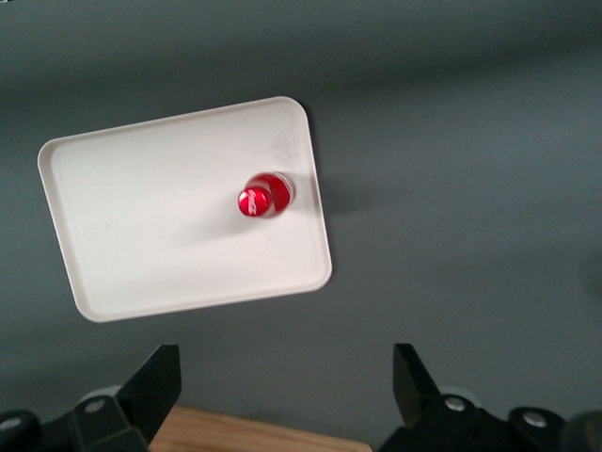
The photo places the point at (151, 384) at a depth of 0.116 m.
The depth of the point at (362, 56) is 0.470 m.
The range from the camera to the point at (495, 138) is 0.481 m.
